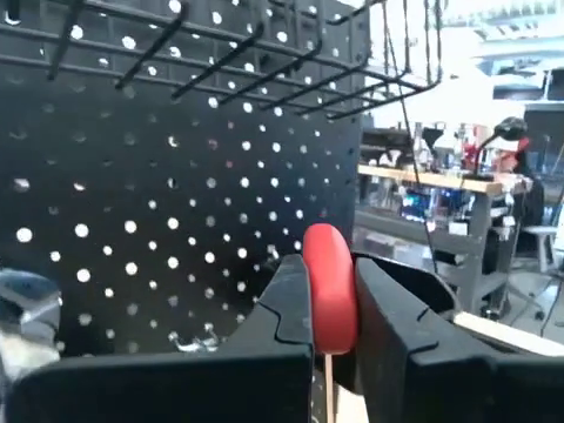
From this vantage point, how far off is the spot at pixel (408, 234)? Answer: 2141 millimetres
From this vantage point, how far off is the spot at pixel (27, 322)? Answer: 187 millimetres
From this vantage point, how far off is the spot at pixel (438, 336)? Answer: 62 millimetres
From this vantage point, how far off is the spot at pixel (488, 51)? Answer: 4234 millimetres
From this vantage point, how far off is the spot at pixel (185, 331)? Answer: 261 millimetres
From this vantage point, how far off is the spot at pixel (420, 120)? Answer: 2021 millimetres
